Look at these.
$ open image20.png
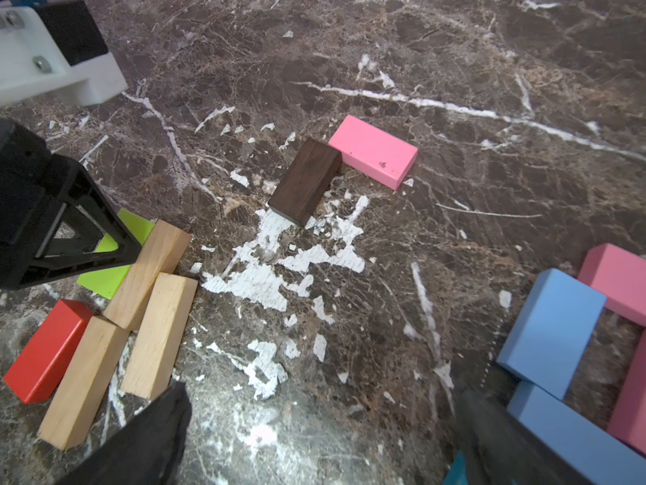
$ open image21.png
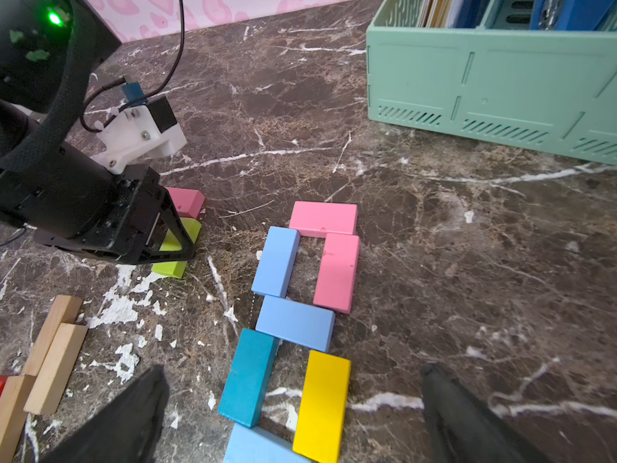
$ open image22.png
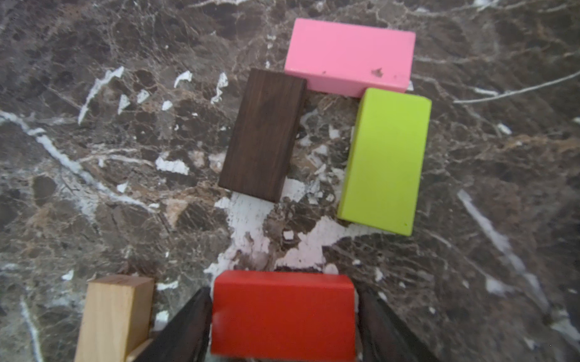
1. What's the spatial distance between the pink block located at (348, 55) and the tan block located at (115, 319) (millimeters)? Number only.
161
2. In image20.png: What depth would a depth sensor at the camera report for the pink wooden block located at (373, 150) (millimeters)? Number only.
199
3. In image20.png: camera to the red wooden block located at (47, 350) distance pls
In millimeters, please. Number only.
192
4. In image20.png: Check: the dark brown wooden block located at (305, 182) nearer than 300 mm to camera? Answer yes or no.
Yes
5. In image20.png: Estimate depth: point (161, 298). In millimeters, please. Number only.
191
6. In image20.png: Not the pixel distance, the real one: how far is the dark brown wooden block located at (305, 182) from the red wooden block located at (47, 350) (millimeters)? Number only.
217
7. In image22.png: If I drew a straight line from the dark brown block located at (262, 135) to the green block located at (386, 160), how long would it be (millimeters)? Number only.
58
